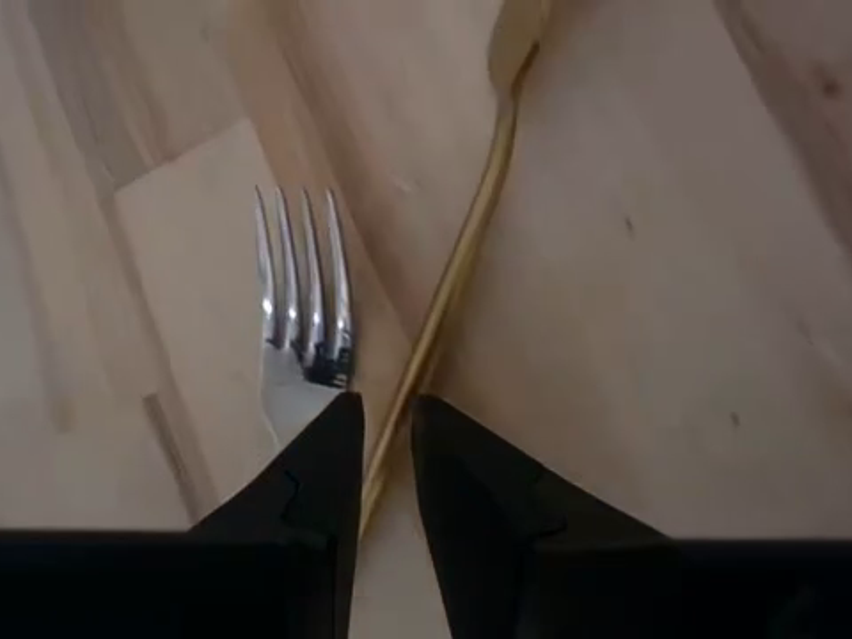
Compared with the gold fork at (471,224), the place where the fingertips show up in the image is lower.
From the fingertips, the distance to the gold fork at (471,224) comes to 4.4 centimeters.
